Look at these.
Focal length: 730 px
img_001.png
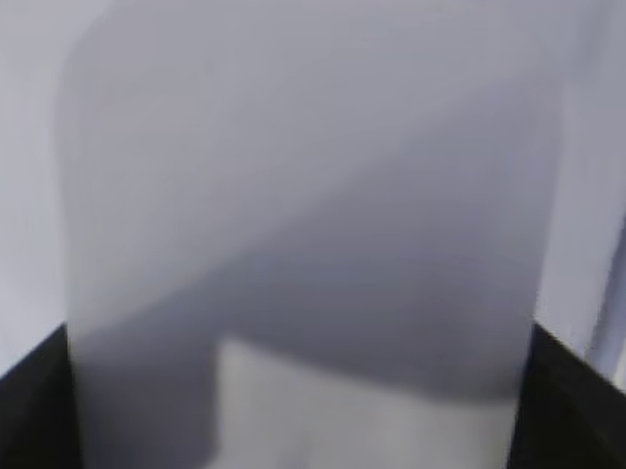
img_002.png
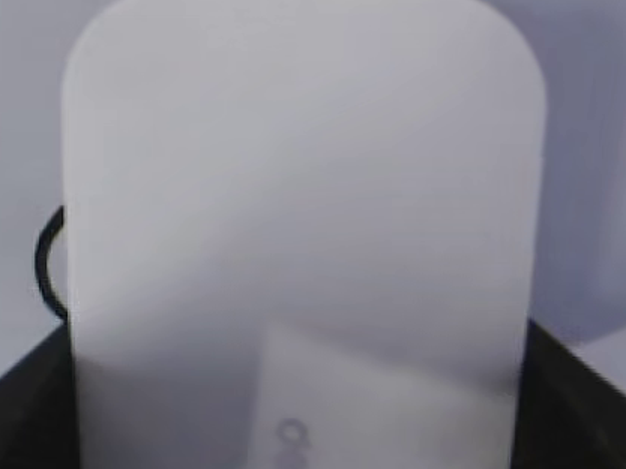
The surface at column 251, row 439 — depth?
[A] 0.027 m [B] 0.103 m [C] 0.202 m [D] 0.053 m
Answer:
[B] 0.103 m
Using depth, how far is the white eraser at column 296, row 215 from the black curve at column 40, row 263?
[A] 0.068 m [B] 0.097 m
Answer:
[A] 0.068 m
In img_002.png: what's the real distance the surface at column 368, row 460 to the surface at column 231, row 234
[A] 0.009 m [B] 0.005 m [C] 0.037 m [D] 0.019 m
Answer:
[C] 0.037 m
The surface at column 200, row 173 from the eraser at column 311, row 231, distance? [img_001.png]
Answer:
0.016 m.
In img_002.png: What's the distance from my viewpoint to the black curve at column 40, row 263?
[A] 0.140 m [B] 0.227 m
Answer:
[A] 0.140 m
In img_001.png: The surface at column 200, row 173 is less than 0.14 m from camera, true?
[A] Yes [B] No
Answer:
[A] Yes
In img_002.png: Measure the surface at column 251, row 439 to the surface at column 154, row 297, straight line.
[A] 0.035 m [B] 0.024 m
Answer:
[B] 0.024 m
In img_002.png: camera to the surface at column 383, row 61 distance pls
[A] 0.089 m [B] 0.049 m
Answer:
[A] 0.089 m
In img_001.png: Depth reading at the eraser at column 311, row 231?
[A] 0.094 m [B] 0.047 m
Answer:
[A] 0.094 m
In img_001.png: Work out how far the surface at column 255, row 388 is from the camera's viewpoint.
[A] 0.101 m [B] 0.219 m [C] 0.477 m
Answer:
[A] 0.101 m
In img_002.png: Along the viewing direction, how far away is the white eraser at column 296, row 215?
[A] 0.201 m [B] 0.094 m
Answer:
[B] 0.094 m
